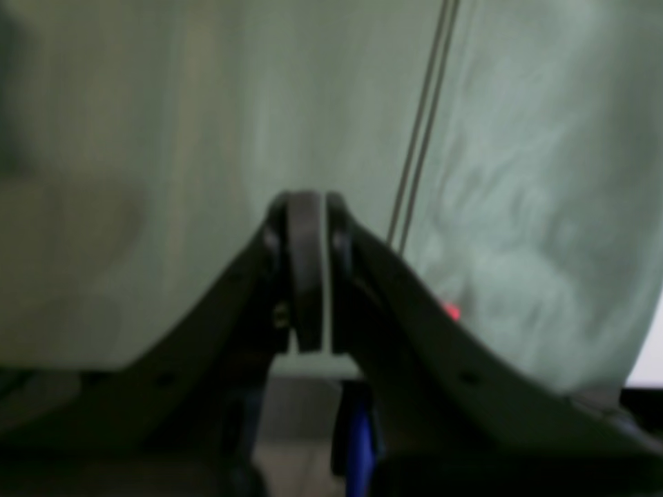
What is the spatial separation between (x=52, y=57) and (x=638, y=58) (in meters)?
0.326

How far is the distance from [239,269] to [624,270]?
25.5 centimetres

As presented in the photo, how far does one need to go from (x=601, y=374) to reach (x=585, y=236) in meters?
0.089

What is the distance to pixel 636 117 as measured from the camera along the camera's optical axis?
0.240m

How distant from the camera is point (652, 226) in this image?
0.244m

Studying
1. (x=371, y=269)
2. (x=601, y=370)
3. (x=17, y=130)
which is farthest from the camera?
(x=601, y=370)

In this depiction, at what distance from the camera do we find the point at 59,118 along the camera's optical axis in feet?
0.545

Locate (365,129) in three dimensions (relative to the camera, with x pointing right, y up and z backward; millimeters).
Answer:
(18, 63, -200)

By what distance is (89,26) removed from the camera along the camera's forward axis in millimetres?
166

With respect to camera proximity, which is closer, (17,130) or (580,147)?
(17,130)

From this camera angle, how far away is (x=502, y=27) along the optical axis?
216mm

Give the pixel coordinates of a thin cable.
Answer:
[429, 131]

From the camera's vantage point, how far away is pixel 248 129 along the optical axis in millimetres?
186

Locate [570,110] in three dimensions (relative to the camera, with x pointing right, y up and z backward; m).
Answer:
(0.143, 0.083, -0.230)

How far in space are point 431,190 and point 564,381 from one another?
14.7 cm

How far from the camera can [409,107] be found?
8.08 inches

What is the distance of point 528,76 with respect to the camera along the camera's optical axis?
222 mm

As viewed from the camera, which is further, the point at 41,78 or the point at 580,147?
the point at 580,147
